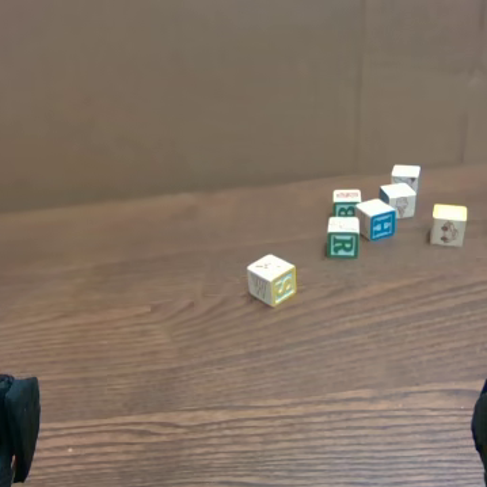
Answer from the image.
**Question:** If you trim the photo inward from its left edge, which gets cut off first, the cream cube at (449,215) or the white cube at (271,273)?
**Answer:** the white cube

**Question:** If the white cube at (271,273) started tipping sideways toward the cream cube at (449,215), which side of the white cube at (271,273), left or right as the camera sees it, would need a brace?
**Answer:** right

